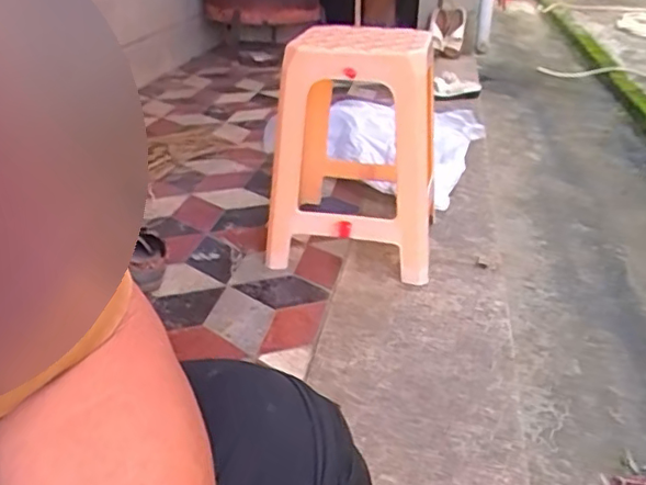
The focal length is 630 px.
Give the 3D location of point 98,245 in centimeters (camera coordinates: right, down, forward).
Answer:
(-56.3, 0.7, 157.1)

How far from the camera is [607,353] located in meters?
1.370

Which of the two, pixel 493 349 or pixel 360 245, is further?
pixel 360 245

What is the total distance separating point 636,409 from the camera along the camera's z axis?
47.97 inches

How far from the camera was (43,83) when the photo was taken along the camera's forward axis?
1.433 meters

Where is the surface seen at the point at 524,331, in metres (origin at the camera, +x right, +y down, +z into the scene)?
(0.465, 0.206, 1.446)

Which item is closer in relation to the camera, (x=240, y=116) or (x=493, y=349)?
(x=493, y=349)

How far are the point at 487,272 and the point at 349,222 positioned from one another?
309mm

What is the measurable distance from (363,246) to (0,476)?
109.4 cm

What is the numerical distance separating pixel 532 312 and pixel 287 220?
66.6cm

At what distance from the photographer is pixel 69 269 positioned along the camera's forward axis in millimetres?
1600

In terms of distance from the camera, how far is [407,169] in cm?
113.9

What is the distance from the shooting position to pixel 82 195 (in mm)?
1536

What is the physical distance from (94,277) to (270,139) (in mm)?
607

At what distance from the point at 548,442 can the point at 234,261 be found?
2.300ft

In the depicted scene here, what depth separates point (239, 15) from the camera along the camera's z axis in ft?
7.778

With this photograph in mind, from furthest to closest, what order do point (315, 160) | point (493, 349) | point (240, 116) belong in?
point (240, 116) > point (315, 160) > point (493, 349)

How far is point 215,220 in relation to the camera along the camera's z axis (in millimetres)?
1494

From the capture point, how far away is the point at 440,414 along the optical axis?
92.4cm

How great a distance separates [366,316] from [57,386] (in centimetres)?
92.8

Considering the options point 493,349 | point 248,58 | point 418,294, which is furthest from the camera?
point 248,58

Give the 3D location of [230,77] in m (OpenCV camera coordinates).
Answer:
(-0.380, -0.680, 2.585)
